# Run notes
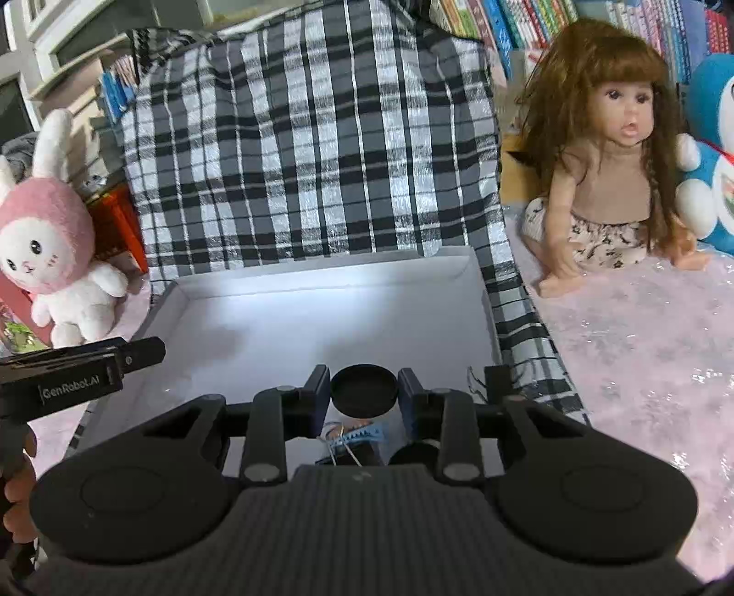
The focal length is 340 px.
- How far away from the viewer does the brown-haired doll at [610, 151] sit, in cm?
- Roughly 21.7 centimetres
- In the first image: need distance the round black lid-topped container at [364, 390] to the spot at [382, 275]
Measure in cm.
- Roughly 15.9 centimetres
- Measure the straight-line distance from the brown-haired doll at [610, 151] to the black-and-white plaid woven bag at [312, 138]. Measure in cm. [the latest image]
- Roughly 27.0 centimetres
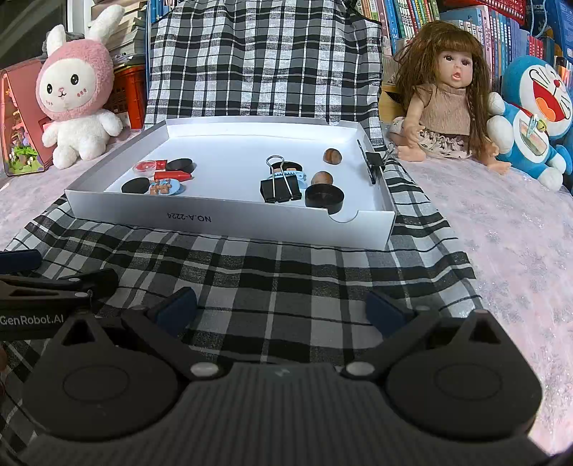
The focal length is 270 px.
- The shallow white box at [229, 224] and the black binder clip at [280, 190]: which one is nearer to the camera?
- The shallow white box
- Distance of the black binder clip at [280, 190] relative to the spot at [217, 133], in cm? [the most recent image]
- Roughly 20.8 centimetres
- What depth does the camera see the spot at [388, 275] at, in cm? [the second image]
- Roughly 17.2 centimetres
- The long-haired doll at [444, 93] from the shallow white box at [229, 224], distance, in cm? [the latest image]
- Roughly 37.2 centimetres
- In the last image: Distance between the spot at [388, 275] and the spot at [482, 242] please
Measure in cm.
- Roughly 11.8 centimetres
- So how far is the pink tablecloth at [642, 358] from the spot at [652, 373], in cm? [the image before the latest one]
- Roughly 1.5 centimetres
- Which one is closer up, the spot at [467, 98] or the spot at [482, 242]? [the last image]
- The spot at [482, 242]
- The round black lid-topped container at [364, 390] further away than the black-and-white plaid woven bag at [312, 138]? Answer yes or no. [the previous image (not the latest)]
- No
